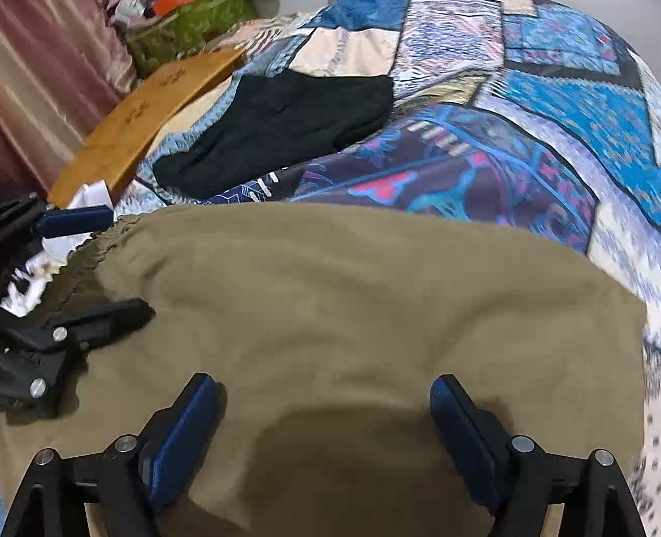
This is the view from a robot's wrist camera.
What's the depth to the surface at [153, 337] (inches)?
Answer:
4.9 in from the camera.
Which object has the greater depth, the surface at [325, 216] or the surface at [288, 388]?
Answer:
The surface at [325, 216] lies farther out.
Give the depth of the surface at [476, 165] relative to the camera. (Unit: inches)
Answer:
The camera is 6.8 in from the surface at [476, 165].
